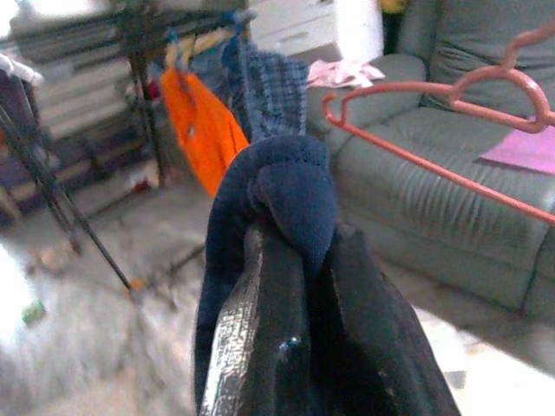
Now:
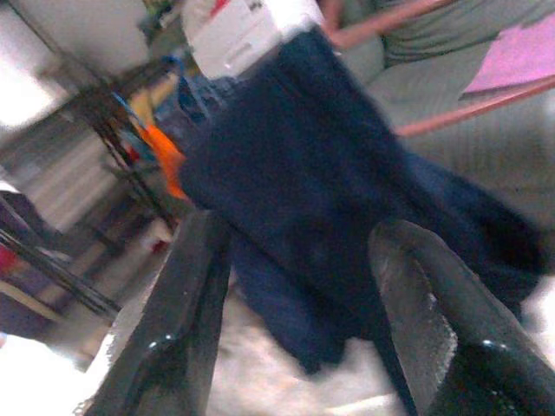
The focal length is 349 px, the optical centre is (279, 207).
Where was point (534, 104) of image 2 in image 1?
[537, 192]
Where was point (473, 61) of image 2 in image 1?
[499, 132]
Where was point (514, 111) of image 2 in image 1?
[517, 191]
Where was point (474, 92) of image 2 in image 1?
[489, 160]
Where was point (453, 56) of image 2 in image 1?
[483, 121]
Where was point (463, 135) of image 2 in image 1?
[464, 195]
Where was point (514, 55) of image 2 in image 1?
[536, 141]
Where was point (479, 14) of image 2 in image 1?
[521, 92]
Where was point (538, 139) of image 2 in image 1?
[527, 224]
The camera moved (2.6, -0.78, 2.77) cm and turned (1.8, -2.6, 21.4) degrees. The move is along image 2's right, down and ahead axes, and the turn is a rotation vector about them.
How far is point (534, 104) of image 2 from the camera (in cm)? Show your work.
In image 1: (537, 192)
Lens distortion: small
Corrected for the turn = (537, 192) rotated by (-1.8, 2.6, -21.4) degrees = (538, 104)
Shift in x = 538 − 534 = 4 px, too small to triangulate
Depth ≈ 66.9 cm
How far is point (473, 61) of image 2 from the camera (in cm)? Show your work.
In image 1: (499, 132)
Lens distortion: small
Corrected for the turn = (499, 132) rotated by (-1.8, 2.6, -21.4) degrees = (477, 62)
Shift in x = 477 − 473 = 4 px, too small to triangulate
Depth ≈ 92.3 cm
